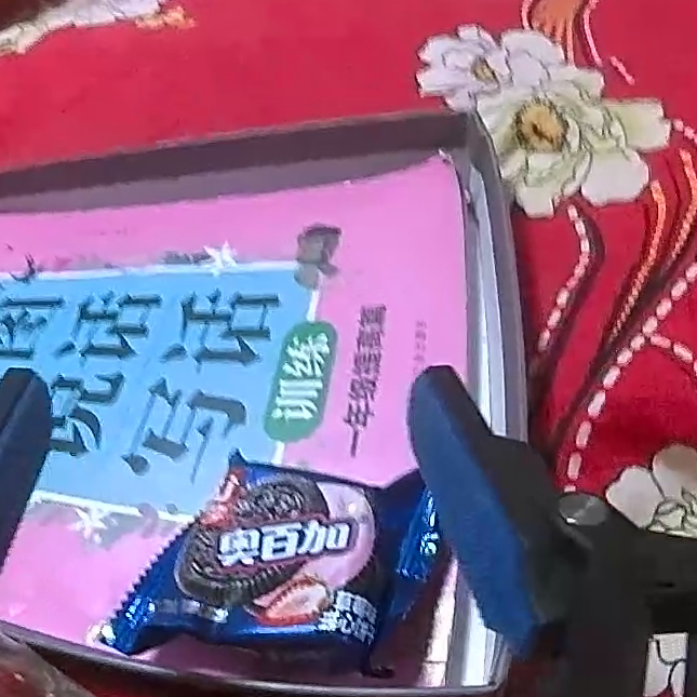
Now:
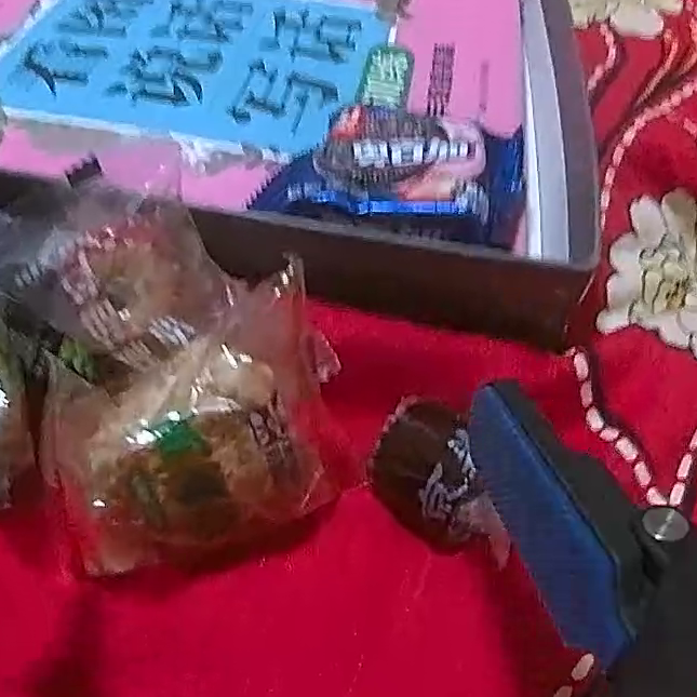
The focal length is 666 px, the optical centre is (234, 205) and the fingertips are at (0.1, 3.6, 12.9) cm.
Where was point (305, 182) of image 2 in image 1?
[165, 596]
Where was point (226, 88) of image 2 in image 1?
[125, 425]
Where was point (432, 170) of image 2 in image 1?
[304, 570]
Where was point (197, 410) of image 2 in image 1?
out of view
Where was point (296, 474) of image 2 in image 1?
out of view
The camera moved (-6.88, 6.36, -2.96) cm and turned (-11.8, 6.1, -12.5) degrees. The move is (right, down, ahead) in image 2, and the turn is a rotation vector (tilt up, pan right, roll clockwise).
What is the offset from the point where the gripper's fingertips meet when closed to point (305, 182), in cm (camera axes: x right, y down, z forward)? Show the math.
Match in image 1: (165, 596)
Lens distortion: large, but it mostly cancels out here
With the camera's turn undone = (165, 596) rotated by (11.8, -6.1, 12.5) degrees = (38, 407)
Disparity in x = 38 - 305 = -267 px
Pixels from centre = 38 - 234 = -196 px
Depth = (focal length * move right - pixels from centre * move ahead) / disparity = (666 * (-6.88) - (-196) * (-2.96)) / (-267) = (-4582.08 - 580.16) / (-267) = -5162.24 / (-267) = 19.3 cm
Right of the camera = (x - centre x) * depth / focal length = (305 - 234) * 19.3 / 666 = 2.1 cm
Down from the camera = (y - centre y) * depth / focal length = (182 - 205) * 19.3 / 666 = -0.7 cm
From the fingertips = (right, down, depth) - fingertips = (2.1, -0.7, 19.3) - (0.1, 3.6, 12.9) = (2.0, -4.3, 6.4) cm
Between the fingers? no
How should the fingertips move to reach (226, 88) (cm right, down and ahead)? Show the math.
Match in image 1: (125, 425)
Lens distortion: small
With the camera's turn undone = (125, 425) rotated by (11.8, -6.1, 12.5) degrees = (27, 250)
Disparity in x = 27 - 226 = -199 px
Pixels from centre = 27 - 234 = -207 px
Depth = (focal length * move right - pixels from centre * move ahead) / disparity = (666 * (-6.88) - (-207) * (-2.96)) / (-199) = (-4582.08 - 612.72) / (-199) = -5194.8 / (-199) = 26.1 cm
Right of the camera = (x - centre x) * depth / focal length = (226 - 234) * 26.1 / 666 = -0.3 cm
Down from the camera = (y - centre y) * depth / focal length = (88 - 205) * 26.1 / 666 = -4.6 cm
From the fingertips = (right, down, depth) - fingertips = (-0.3, -4.6, 26.1) - (0.1, 3.6, 12.9) = (-0.4, -8.2, 13.2) cm
Between the fingers? no
